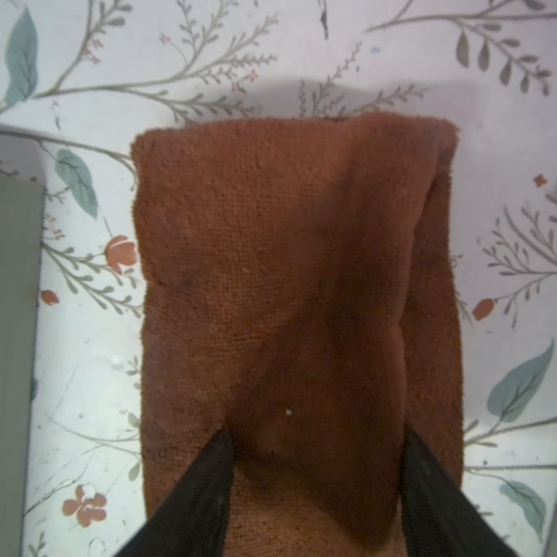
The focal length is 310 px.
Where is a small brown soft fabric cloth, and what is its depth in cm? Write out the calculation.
Position in the image: (301, 339)
Edges: (142, 339), (458, 333)
Size in pixels = √((458 - 142)² + (339 - 333)²) = 316 px
Real size ≈ 10.1 cm
Depth = focal length · real size / size in pixels = 310 · 10.1 / 316 = 9.9 cm
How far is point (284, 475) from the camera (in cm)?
9.5
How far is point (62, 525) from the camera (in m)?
0.123
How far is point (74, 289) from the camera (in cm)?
11.3
